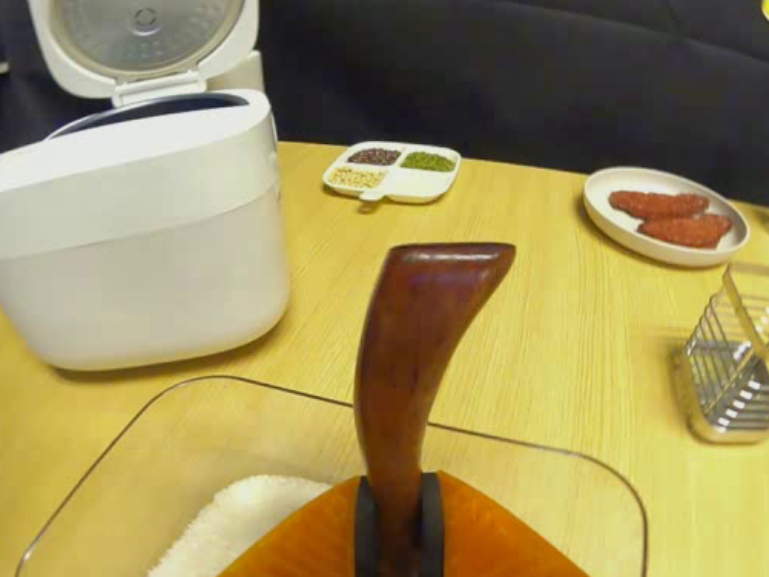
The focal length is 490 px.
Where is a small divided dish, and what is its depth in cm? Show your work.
Location: (378, 178)
Edges: (326, 171), (458, 171)
Span in the image = 458 − 326 = 132 px
Actual span ≈ 16.3 cm
Distance = focal length × actual span ÷ span in the image = 490 × 16.3 ÷ 132 = 60.5 cm
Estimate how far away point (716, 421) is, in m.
0.25
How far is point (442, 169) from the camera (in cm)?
59.6
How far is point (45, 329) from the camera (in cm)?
26.4
